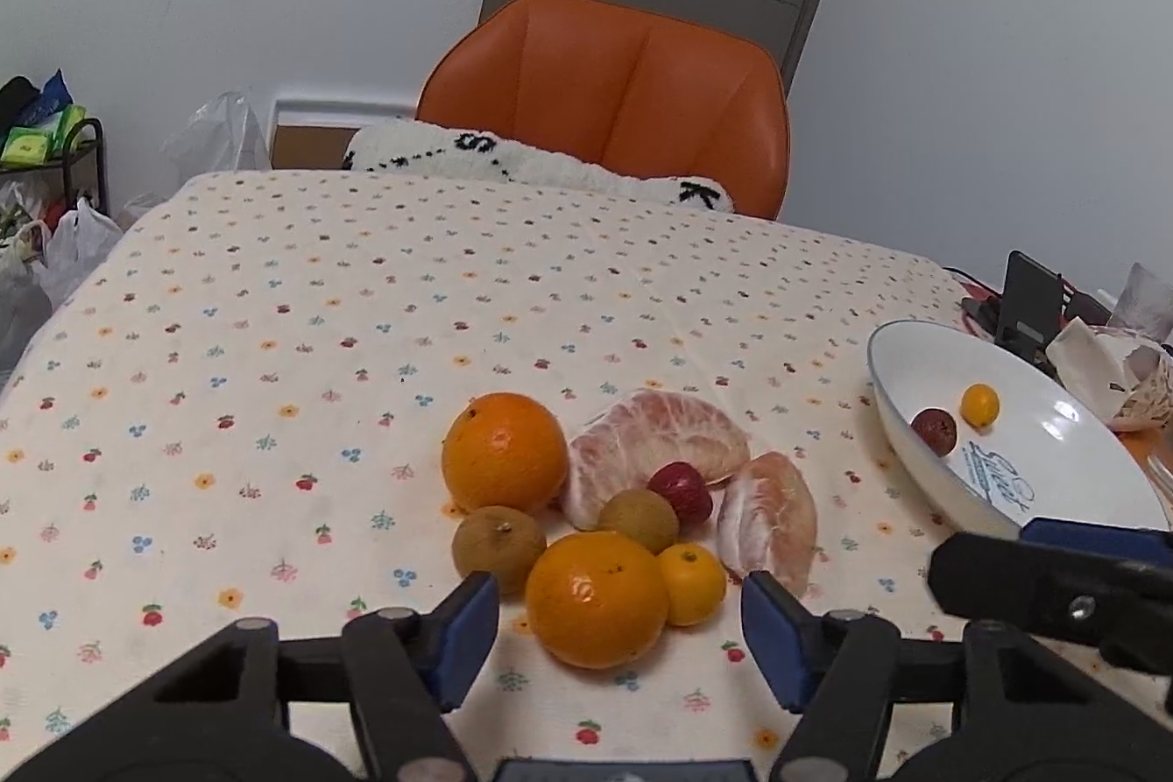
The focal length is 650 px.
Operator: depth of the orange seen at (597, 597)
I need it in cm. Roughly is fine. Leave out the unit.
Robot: 17
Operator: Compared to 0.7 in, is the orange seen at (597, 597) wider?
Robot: yes
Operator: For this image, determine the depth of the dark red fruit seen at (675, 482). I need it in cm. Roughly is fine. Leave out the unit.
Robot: 22
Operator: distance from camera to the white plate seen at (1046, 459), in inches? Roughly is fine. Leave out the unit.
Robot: 13
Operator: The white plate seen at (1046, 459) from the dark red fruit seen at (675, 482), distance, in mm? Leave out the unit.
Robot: 270
